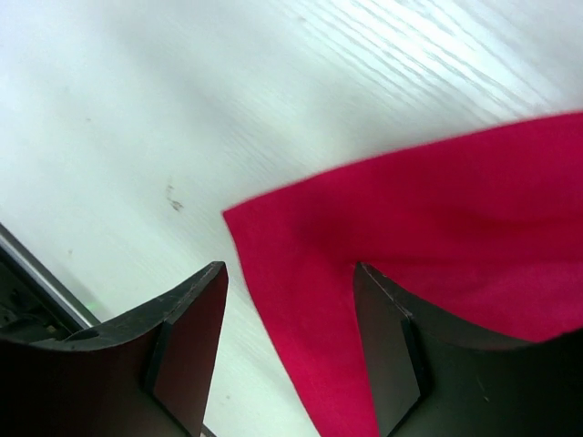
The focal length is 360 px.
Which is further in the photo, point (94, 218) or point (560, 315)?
point (94, 218)

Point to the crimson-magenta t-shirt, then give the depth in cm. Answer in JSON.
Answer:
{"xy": [437, 209], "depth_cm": 16.9}

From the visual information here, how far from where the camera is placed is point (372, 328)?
0.113 meters

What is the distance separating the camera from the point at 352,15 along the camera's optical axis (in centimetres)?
16.1

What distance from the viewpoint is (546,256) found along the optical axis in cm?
15.6

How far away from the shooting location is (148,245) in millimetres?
248

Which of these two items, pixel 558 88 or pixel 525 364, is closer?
pixel 525 364

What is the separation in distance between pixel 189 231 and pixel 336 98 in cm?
12.4

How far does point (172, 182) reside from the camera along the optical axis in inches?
8.87

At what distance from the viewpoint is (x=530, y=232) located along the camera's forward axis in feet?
0.515

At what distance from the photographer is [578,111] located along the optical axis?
0.139 m

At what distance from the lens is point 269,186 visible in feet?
0.660

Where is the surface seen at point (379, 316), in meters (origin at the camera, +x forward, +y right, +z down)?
(0.103, 0.026, 0.029)

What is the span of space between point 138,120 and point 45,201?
0.393 feet

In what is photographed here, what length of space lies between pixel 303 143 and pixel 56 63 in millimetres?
178

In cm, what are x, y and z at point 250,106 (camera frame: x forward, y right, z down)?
(19.2, -2.0, -5.9)

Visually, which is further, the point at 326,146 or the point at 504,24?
the point at 326,146

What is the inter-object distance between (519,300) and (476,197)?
5.3 cm
